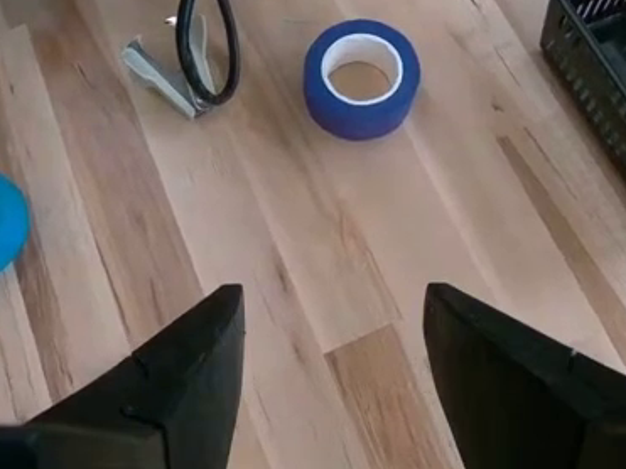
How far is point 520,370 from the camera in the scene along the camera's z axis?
0.236 feet

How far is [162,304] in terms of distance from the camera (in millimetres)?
281

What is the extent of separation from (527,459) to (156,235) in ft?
0.809

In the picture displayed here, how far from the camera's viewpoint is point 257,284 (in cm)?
28.4

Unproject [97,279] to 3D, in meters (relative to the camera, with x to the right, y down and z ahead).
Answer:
(-0.114, 0.023, 0.283)

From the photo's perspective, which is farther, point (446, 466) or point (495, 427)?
point (446, 466)

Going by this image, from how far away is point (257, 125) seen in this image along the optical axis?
0.306 m

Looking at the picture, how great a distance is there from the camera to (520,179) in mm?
300

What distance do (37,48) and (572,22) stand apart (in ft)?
0.982

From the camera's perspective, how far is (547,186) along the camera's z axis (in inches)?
11.78

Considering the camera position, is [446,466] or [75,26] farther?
[75,26]

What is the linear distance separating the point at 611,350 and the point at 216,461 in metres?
0.256

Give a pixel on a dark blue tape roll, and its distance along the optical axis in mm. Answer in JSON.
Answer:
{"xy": [363, 76], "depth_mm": 311}

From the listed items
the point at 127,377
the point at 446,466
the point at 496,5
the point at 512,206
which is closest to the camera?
the point at 127,377

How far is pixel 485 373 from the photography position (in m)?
0.082

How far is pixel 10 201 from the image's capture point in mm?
278

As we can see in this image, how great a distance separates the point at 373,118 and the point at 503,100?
8.3cm

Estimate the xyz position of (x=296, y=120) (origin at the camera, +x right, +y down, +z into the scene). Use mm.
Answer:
(-10, -65, 307)
